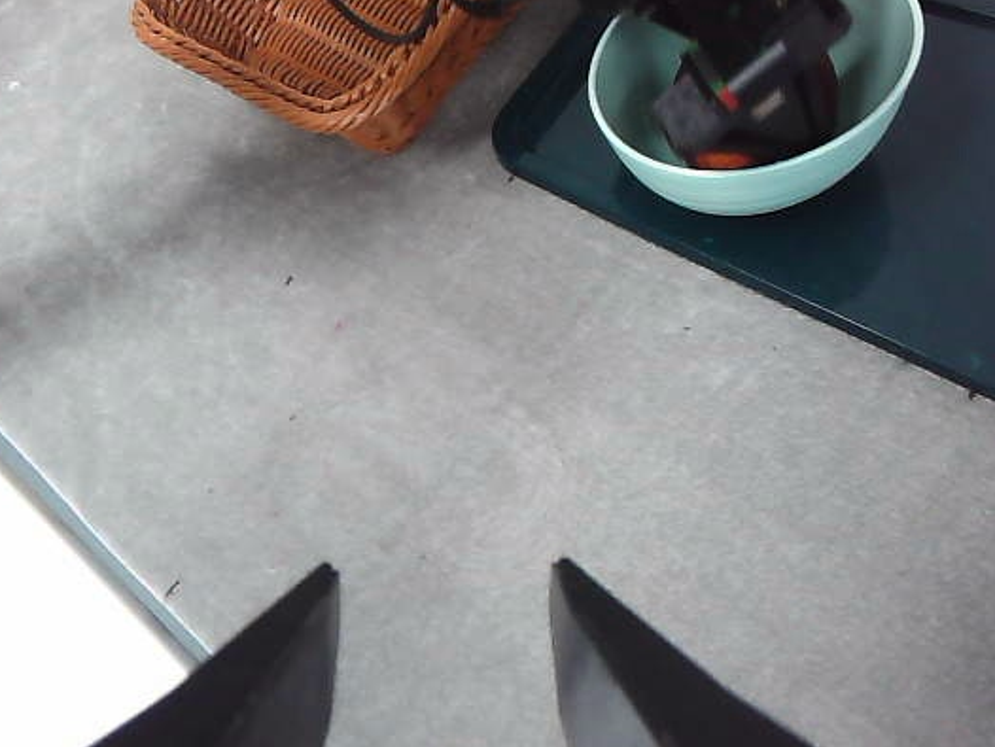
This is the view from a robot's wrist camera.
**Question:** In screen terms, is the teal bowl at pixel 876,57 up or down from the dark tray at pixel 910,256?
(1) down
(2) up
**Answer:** (2) up

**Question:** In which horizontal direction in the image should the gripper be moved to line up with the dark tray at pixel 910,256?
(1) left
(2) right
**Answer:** (2) right

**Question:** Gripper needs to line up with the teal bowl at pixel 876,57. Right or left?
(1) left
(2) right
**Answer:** (2) right

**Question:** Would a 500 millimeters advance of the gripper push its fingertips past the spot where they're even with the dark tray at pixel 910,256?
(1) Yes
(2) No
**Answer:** (1) Yes

